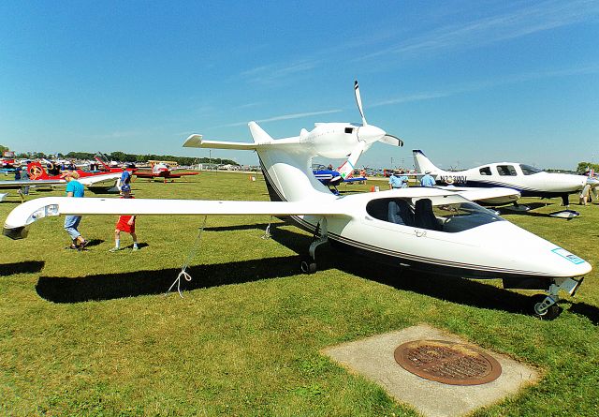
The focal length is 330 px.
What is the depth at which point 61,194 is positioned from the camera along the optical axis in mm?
26031

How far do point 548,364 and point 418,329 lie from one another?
1680 mm

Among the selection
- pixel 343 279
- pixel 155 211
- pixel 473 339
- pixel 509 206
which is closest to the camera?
pixel 473 339

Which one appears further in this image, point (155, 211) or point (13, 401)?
point (155, 211)

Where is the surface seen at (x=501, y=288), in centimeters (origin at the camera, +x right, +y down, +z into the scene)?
(433, 171, 716)

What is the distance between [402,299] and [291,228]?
26.2 ft

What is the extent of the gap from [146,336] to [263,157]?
25.2 ft

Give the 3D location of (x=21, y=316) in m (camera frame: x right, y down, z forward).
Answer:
(-4.54, 1.75, 5.43)

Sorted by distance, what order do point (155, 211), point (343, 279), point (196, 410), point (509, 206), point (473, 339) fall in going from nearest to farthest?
point (196, 410) → point (473, 339) → point (155, 211) → point (343, 279) → point (509, 206)

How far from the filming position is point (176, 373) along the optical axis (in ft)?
13.3

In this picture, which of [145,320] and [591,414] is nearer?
[591,414]

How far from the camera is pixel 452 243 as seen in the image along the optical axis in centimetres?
609

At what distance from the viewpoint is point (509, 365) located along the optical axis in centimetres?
434

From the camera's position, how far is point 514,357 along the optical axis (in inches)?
179

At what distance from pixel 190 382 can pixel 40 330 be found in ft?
9.45

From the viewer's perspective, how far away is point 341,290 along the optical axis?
7062mm

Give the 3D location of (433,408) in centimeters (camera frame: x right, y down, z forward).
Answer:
(142, 211, 353)

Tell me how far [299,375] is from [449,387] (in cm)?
177

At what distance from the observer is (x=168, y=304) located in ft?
20.3

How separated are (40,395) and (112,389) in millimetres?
733

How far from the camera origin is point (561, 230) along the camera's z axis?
1390cm

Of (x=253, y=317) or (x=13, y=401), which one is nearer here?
(x=13, y=401)

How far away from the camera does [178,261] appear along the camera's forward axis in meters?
8.80
